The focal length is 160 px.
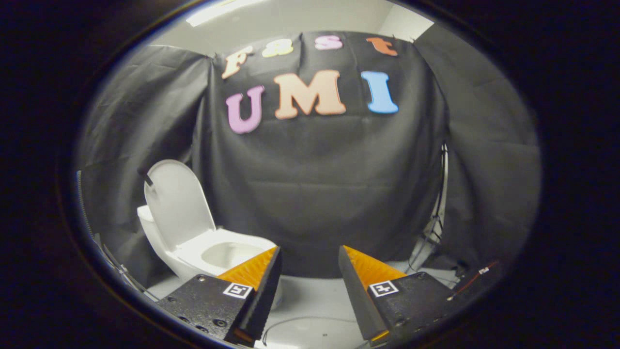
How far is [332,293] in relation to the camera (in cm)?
64.3

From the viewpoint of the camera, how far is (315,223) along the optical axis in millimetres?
777

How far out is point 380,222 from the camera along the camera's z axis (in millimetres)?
753

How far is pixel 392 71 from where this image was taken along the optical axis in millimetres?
646

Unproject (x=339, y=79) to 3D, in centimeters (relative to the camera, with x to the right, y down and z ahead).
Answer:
(14.3, -63.5, 70.2)

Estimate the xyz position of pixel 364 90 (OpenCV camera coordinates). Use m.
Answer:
(0.275, -0.545, 0.691)

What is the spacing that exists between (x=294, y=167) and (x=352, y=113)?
1.434ft

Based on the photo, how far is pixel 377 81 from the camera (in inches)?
26.62

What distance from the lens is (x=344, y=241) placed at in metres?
0.773

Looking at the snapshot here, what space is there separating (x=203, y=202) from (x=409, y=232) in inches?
50.11

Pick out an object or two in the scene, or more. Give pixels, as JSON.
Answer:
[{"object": "toilet", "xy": [193, 252]}, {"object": "pale floor", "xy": [315, 300]}]

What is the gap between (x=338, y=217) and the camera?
29.91 inches

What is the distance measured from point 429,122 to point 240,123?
1.114 meters

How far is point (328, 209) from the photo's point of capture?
2.500ft

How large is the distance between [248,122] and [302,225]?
2.393 feet
